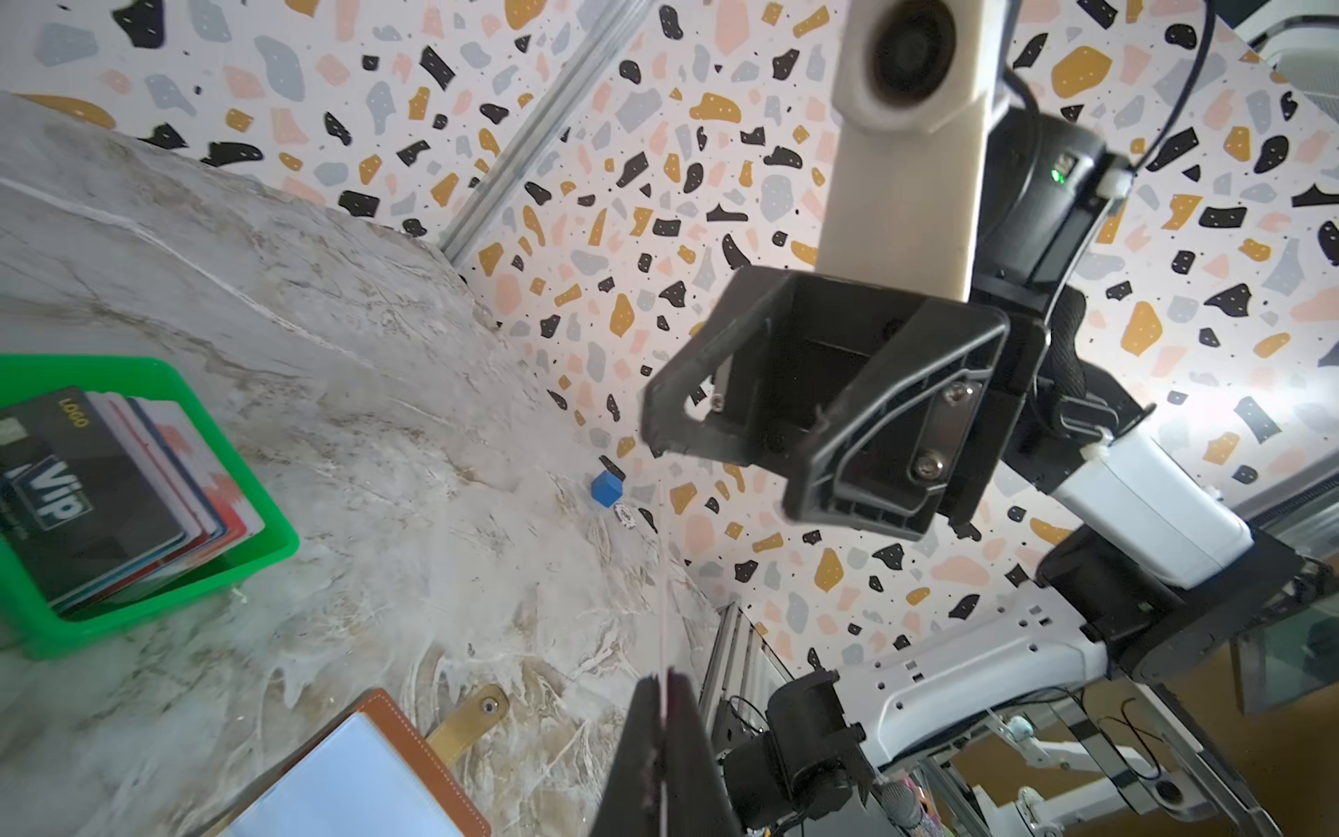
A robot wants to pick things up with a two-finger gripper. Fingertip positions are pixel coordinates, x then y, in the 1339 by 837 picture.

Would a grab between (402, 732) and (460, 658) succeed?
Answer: No

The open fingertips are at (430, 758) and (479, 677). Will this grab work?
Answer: Yes

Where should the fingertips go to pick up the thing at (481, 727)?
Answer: [[445, 695], [481, 762]]

